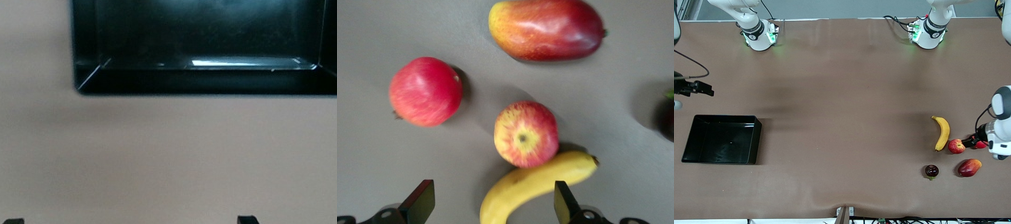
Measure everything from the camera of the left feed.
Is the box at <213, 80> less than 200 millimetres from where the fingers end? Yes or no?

No.

